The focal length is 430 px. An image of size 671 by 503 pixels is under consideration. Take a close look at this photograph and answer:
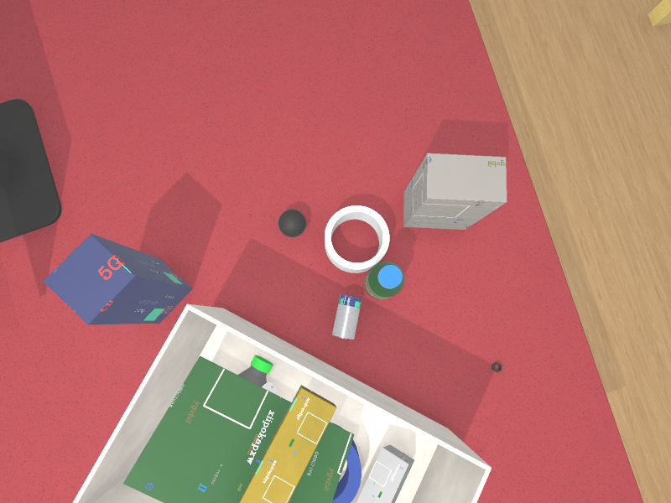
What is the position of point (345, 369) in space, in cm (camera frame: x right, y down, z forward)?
(1.6, 17.6, 64.3)

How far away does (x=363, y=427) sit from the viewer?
24.69 inches

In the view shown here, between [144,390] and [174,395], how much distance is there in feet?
0.47

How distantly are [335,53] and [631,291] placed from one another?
1277 mm

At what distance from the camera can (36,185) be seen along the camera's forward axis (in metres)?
0.67

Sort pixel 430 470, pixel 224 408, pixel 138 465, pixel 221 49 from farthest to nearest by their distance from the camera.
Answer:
pixel 221 49, pixel 430 470, pixel 224 408, pixel 138 465

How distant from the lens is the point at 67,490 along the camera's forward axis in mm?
609

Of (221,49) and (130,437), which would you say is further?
(221,49)

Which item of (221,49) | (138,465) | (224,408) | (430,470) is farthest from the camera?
(221,49)

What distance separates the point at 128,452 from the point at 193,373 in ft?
0.46

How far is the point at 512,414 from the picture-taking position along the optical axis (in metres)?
0.64

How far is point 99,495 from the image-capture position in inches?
20.10

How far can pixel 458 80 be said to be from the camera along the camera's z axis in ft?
2.36

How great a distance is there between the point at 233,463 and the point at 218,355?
0.19 metres

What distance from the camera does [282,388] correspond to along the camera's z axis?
634mm

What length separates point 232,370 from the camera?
2.088 feet

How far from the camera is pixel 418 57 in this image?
2.380ft

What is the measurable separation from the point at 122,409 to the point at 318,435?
33.0 cm

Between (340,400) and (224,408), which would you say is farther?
(340,400)

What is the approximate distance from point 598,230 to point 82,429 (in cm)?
152.9

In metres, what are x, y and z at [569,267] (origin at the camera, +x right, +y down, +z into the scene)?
(0.773, 0.051, 1.420)

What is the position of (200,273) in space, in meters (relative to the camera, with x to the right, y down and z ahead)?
(-0.207, 0.034, 0.661)

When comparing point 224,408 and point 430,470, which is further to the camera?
point 430,470
